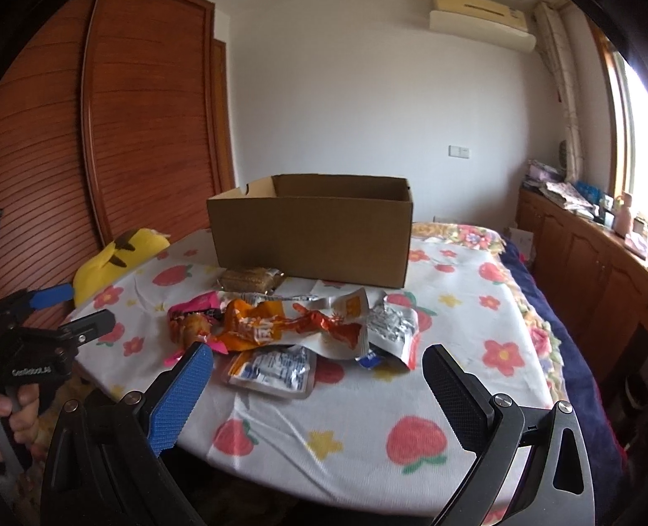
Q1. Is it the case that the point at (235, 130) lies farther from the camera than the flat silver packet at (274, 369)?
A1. Yes

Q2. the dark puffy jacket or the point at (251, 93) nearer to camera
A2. No dark puffy jacket visible

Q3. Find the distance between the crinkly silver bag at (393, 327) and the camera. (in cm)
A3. About 23.3 cm

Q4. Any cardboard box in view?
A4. Yes

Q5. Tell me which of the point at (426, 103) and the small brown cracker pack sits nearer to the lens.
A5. The small brown cracker pack

